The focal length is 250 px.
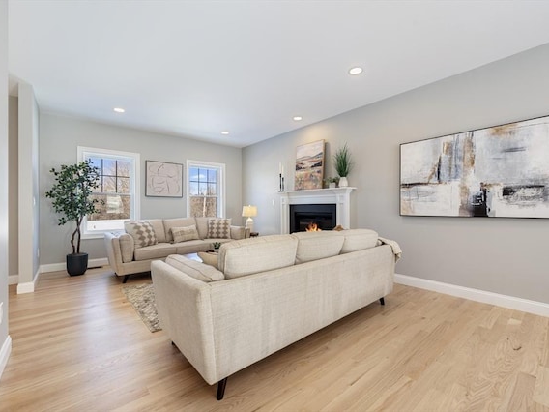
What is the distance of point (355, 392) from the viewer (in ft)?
4.94

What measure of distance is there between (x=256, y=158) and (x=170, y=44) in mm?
3867

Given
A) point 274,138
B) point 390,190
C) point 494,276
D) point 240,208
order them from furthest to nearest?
1. point 240,208
2. point 274,138
3. point 390,190
4. point 494,276

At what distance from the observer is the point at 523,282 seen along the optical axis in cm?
261

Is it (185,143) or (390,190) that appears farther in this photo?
(185,143)

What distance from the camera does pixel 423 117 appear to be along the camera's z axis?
3371 mm

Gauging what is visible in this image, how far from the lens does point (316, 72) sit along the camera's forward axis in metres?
3.03

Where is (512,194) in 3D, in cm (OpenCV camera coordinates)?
(253, -12, 263)

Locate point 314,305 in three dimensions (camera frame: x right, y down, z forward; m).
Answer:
(0.31, 0.77, 1.96)

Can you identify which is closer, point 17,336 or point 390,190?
point 17,336

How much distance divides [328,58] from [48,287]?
4622mm

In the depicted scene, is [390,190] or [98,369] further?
[390,190]

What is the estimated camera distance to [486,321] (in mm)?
2386

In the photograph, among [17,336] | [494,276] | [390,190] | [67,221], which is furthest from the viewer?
[67,221]

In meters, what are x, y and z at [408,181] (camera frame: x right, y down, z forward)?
(1.86, -0.34, 3.47)

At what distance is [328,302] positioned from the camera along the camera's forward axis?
207 centimetres

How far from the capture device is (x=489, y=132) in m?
2.79

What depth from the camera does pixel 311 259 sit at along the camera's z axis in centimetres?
207

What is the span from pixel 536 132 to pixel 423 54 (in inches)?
54.1

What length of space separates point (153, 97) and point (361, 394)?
4.17m

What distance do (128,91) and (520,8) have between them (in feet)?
14.1

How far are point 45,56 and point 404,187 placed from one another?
14.8ft

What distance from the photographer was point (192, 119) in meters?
4.64
